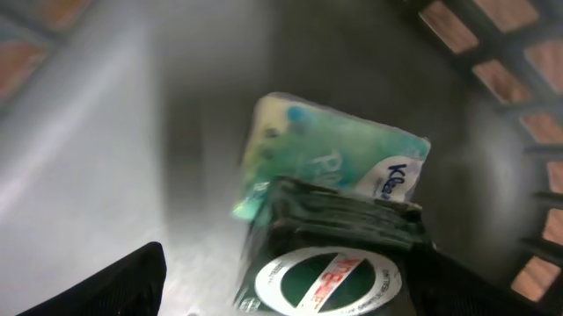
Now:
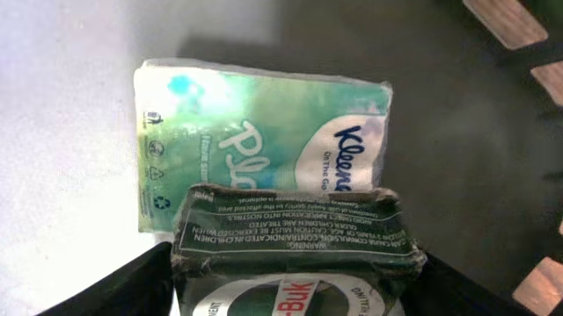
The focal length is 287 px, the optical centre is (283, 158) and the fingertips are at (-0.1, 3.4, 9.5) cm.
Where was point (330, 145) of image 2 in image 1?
[383, 174]
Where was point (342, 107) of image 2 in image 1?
[397, 150]
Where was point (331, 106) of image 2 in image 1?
[390, 148]
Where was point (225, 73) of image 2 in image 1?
[326, 112]
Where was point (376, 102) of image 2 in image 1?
[419, 151]
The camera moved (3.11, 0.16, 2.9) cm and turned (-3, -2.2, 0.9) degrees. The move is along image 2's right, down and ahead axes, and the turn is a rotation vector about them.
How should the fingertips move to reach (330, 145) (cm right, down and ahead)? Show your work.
Same point in image 1: (383, 174)
Lens distortion: small
Without the rotation = (383, 174) rotated by (3, 2.2, -0.9) degrees = (396, 157)
Shift in x = 396 - 330 = 66 px
Pixels from centre = 396 - 283 = 113 px
Depth = (focal length × move right - pixels from centre × move ahead) / shift = (287 × 3.11 - 113 × 2.9) / 66 = (892.57 - 327.7) / 66 = 564.87 / 66 = 8.6 cm
Right of the camera = (x - centre x) × depth / focal length = (330 - 283) × 8.6 / 287 = 1.4 cm
Down from the camera = (y - centre y) × depth / focal length = (145 - 158) × 8.6 / 287 = -0.4 cm
Offset = (right, down, depth) - fingertips = (1.4, -0.4, 8.6) - (-0.1, 3.4, 9.5) = (1.5, -3.8, -0.9) cm
Between the fingers? no
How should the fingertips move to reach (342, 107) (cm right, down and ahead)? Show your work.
Same point in image 1: (397, 150)
Lens distortion: small
Without the rotation = (397, 150) rotated by (3, 2.2, -0.9) degrees = (410, 133)
Shift in x = 410 - 342 = 68 px
Pixels from centre = 410 - 283 = 127 px
Depth = (focal length × move right - pixels from centre × move ahead) / shift = (287 × 3.11 - 127 × 2.9) / 68 = (892.57 - 368.3) / 68 = 524.27 / 68 = 7.7 cm
Right of the camera = (x - centre x) × depth / focal length = (342 - 283) × 7.7 / 287 = 1.6 cm
Down from the camera = (y - centre y) × depth / focal length = (107 - 158) × 7.7 / 287 = -1.4 cm
Offset = (right, down, depth) - fingertips = (1.6, -1.4, 7.7) - (-0.1, 3.4, 9.5) = (1.7, -4.8, -1.8) cm
Between the fingers? no
